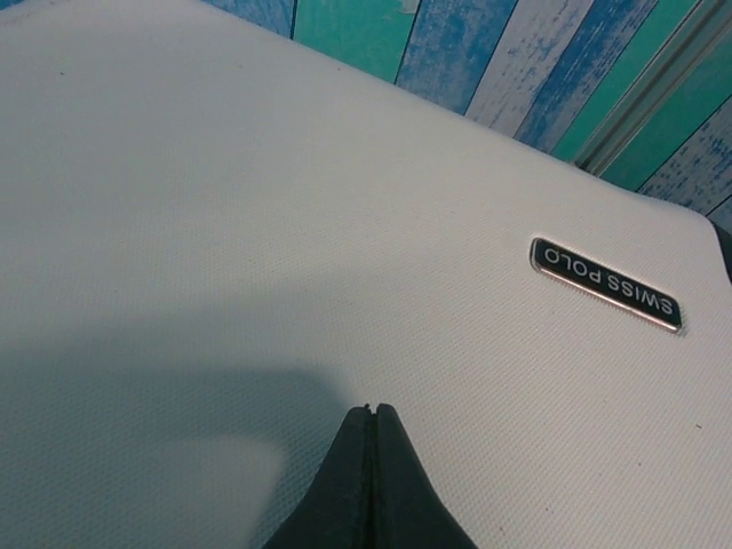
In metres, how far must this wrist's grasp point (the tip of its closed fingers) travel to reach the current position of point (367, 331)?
0.035

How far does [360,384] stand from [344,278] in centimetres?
3.4

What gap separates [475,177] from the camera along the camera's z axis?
0.175 meters

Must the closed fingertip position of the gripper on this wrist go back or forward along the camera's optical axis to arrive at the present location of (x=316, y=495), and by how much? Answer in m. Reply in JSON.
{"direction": "back", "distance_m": 0.036}

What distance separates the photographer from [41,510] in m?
0.084

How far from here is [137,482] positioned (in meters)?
0.090

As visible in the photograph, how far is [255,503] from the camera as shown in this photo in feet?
0.305

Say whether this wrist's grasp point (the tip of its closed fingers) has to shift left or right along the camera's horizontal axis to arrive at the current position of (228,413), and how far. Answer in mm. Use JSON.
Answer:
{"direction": "left", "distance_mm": 33}

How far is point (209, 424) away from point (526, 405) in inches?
3.28

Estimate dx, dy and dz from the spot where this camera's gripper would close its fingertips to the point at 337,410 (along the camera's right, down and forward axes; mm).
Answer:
(-8, 0, 14)

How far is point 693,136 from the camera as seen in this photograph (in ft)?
1.711

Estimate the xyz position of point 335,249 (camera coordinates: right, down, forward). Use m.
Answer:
(-0.010, -0.008, 0.140)

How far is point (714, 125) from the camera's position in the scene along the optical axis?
502mm

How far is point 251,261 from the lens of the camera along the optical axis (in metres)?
0.130

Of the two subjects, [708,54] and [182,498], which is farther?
[708,54]

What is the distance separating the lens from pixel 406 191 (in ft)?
0.531

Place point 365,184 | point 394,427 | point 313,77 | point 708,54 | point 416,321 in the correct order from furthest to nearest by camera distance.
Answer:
point 708,54, point 313,77, point 365,184, point 416,321, point 394,427

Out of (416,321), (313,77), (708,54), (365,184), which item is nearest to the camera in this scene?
(416,321)

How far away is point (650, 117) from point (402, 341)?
58.2 centimetres

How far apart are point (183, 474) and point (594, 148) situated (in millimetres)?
651

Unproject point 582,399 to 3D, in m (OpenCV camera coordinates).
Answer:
(0.063, 0.037, 0.130)

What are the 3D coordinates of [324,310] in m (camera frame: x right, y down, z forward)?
(-0.012, 0.010, 0.126)

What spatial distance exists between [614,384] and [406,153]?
0.108 metres

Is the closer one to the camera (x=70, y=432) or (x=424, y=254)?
(x=70, y=432)

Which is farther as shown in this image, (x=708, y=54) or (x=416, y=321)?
(x=708, y=54)

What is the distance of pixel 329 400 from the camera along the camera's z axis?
0.111m
